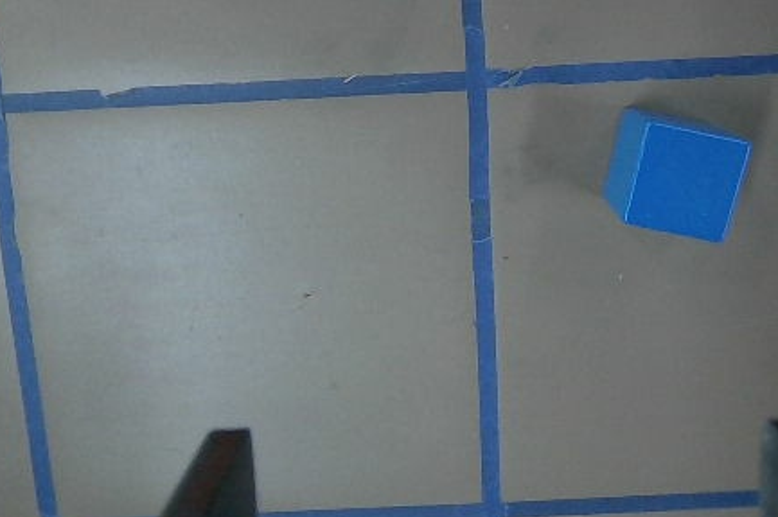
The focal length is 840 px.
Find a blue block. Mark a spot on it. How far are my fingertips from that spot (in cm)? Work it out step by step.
Where the fingertips would meet: pixel (501, 442), depth: about 16.0 cm
Blue block: pixel (674, 169), depth: about 37.8 cm
Ahead = object depth - fingertip depth = 37.8 - 16.0 = 21.8 cm
Right of the fingertips: about 9.4 cm
Down from the fingertips: about -4.5 cm
Distance = sqrt(ahead^2 + right^2 + down^2) = sqrt(21.8^2 + 9.4^2 + (-4.5)^2) = 24.2 cm
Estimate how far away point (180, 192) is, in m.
0.430
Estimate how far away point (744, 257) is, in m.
0.436
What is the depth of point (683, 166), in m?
0.378
